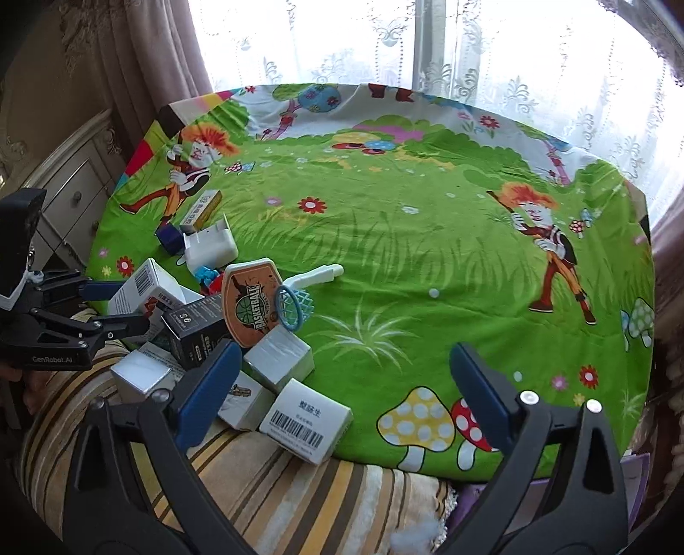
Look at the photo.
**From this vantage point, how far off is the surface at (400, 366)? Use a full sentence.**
Along the camera's viewing axis, the surface at (400, 366) is 21.1 cm out.

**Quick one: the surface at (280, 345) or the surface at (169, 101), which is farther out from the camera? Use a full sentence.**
Between the surface at (169, 101) and the surface at (280, 345), the more distant from the lens is the surface at (169, 101).

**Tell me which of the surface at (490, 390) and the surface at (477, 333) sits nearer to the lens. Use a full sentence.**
Between the surface at (477, 333) and the surface at (490, 390), the nearer to the camera turns out to be the surface at (490, 390).

